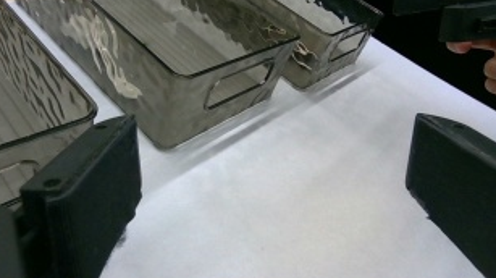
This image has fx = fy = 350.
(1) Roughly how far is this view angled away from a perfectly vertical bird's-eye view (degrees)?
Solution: 48 deg
